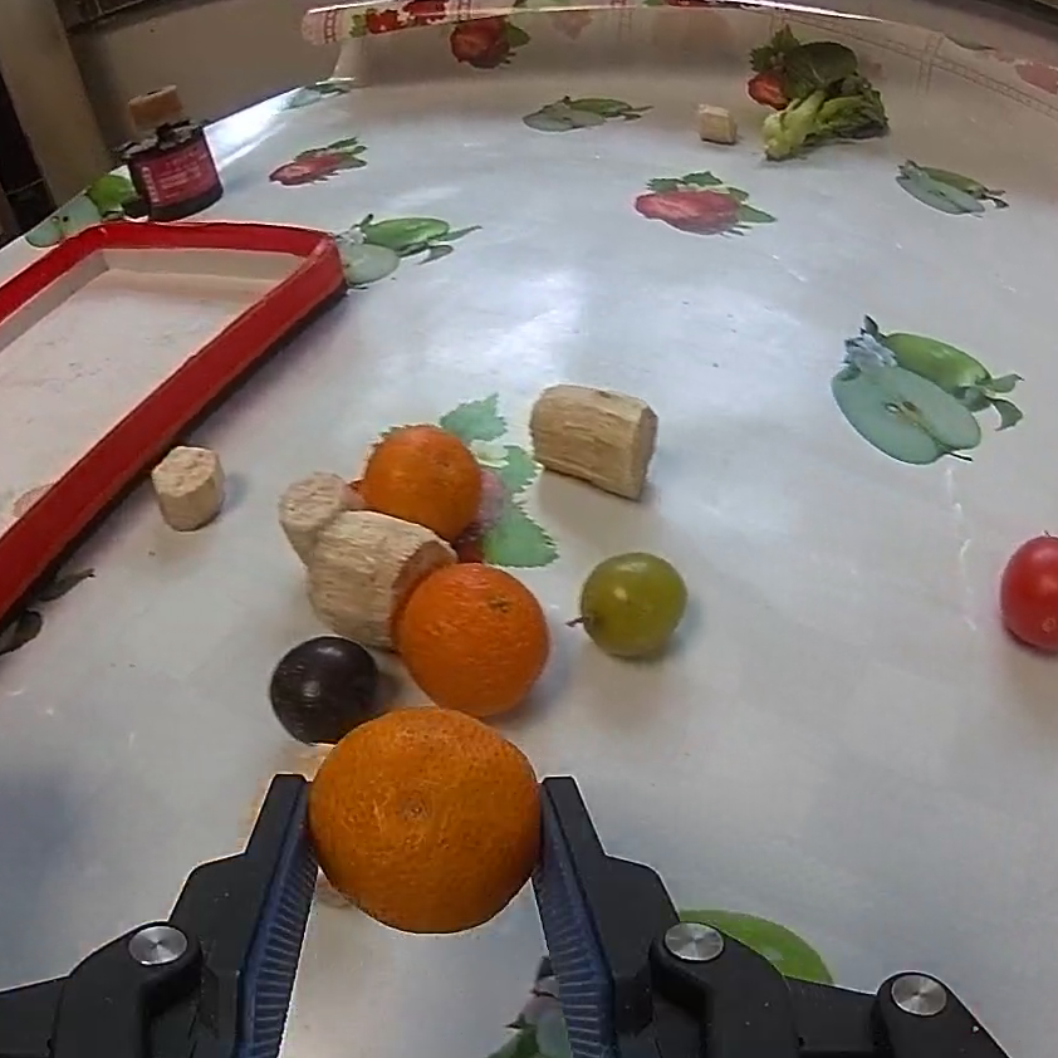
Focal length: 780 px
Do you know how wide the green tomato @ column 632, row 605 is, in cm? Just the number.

2.6

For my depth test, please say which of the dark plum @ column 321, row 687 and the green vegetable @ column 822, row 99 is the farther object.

green vegetable

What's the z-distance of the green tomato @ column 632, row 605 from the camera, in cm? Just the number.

18.3

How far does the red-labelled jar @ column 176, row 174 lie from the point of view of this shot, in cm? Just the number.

43.7

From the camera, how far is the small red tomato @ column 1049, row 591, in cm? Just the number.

15.7

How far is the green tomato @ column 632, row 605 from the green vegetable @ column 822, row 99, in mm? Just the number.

466

